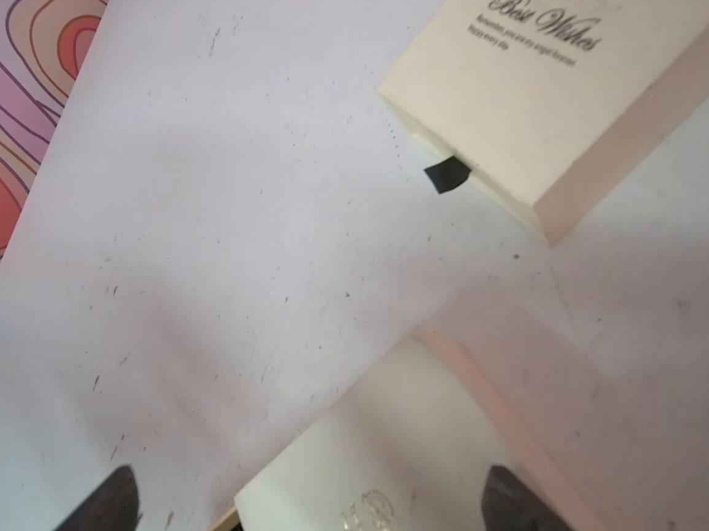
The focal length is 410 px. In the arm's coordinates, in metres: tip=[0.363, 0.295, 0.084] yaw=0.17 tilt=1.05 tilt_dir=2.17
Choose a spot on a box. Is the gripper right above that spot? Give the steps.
Box: at (604, 15)
Going straight down, the gripper lands at: (382, 485)
Offset right in the picture ~ 0.086 m
Offset up in the picture ~ 0.116 m
Picture right, in the arm's axes = (cos(yaw), sin(yaw)) = (cos(0.17), sin(0.17)) = (0.986, 0.169)
Picture up, in the arm's axes = (-sin(yaw), cos(yaw)) = (-0.169, 0.986)
Move = offset right * picture right + offset up * picture up = 0.086 * (0.986, 0.169) + 0.116 * (-0.169, 0.986) = (0.065, 0.129) m
New position = tip + move = (0.363, 0.295) + (0.065, 0.129) = (0.428, 0.424) m
Distance to move = sqrt(0.065**2 + 0.129**2) = 0.144 m
Lined up (within 0.02 m)? 0.144 >= 0.02, so no
